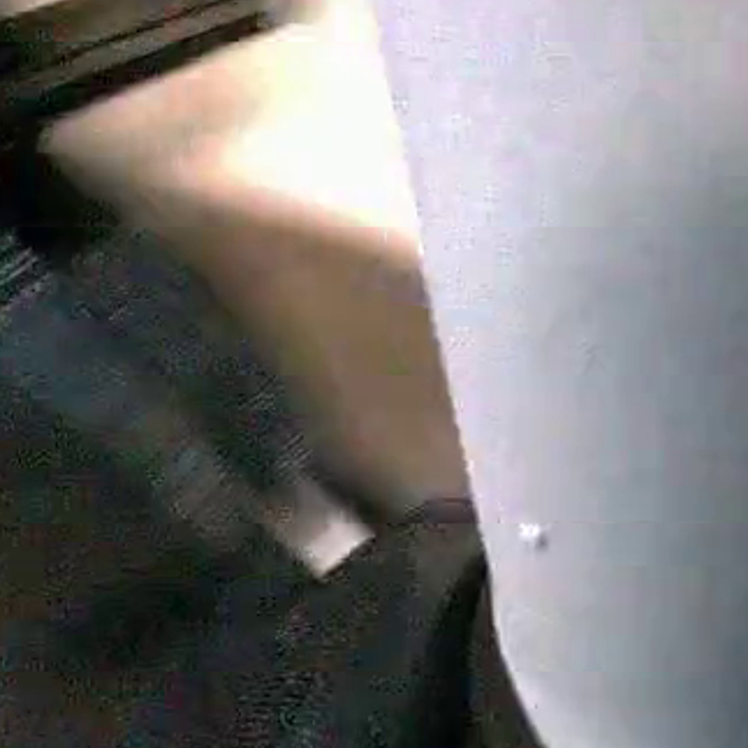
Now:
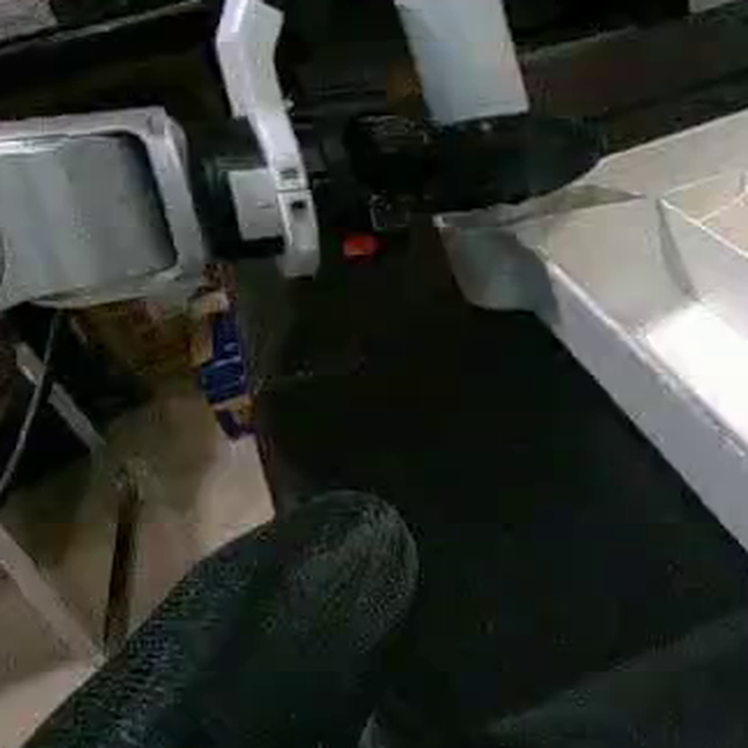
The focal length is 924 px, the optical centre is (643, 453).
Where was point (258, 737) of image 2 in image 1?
on the gripper
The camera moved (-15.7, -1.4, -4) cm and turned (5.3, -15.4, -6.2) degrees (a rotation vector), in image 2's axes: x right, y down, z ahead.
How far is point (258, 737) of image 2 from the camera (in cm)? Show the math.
Same point in image 1: it moves with the camera, so can't triangulate
Estimated depth: about 6.8 cm
